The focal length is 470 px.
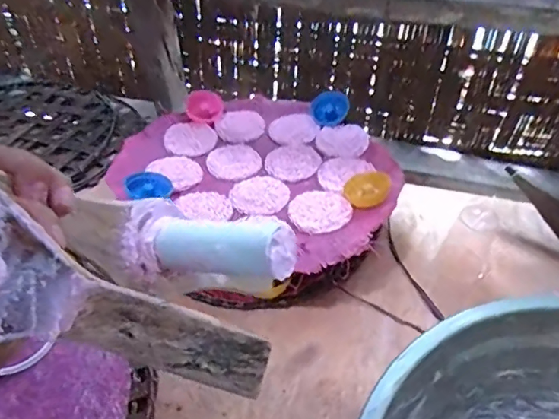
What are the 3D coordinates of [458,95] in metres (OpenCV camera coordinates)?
(0.295, -0.188, 0.790)

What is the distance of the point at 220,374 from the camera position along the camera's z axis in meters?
0.191

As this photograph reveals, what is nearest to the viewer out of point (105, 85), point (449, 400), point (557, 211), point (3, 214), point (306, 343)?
point (3, 214)

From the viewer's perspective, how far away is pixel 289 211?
1.989ft

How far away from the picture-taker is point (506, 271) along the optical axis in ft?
2.113

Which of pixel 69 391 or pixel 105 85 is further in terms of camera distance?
pixel 105 85

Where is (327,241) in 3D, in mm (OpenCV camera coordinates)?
(57, 38, 570)

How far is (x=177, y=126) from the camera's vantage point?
0.737 m

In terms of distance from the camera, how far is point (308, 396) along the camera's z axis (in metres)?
0.515

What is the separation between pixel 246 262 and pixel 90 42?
2.444 ft

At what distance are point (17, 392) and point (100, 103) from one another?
56.2cm

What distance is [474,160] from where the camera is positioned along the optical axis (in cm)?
83.4

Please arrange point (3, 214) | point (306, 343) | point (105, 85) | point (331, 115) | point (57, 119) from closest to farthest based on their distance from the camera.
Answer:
point (3, 214) < point (306, 343) < point (331, 115) < point (57, 119) < point (105, 85)

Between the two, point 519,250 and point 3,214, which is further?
point 519,250

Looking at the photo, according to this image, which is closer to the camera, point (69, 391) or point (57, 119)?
point (69, 391)

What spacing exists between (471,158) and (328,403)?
528 mm

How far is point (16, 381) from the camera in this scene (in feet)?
1.589

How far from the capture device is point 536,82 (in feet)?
2.424

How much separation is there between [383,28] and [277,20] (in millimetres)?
177

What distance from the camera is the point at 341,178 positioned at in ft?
2.125

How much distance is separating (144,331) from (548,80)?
0.754m

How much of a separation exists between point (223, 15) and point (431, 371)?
675 millimetres

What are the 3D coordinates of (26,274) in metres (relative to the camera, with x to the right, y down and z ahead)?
(-0.106, 0.027, 0.197)
